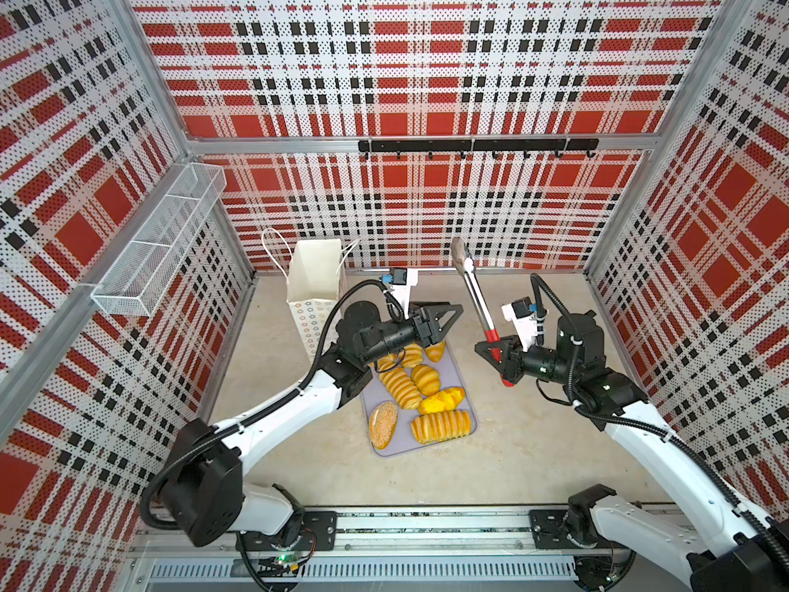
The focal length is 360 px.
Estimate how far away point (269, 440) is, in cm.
47.3
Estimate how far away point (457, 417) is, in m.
0.855
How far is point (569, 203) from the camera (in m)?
1.077
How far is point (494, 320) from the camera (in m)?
0.691
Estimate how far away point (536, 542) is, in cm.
73.0
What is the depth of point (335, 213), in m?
1.113
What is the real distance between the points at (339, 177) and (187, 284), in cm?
49.3
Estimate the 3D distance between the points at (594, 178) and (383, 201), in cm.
60.0
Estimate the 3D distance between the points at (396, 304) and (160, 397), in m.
0.620
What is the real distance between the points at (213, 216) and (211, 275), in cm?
17.1
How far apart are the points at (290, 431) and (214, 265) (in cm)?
76.3
